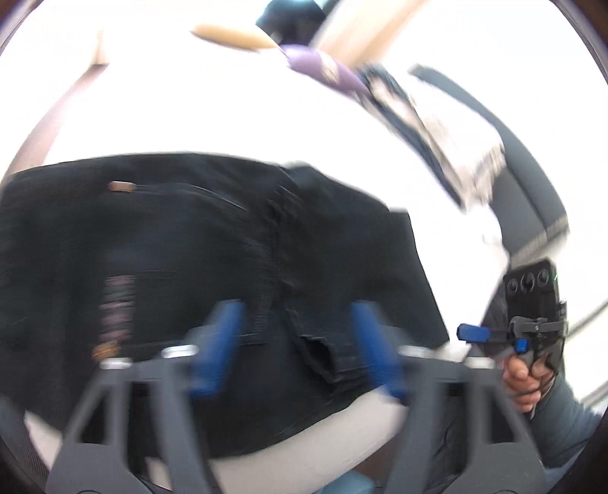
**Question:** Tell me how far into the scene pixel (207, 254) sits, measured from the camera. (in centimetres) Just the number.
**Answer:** 16.9

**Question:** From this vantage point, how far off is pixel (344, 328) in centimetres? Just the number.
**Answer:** 19.8

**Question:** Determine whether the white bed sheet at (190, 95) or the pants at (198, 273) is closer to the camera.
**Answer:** pants

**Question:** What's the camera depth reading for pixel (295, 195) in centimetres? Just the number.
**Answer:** 23.4

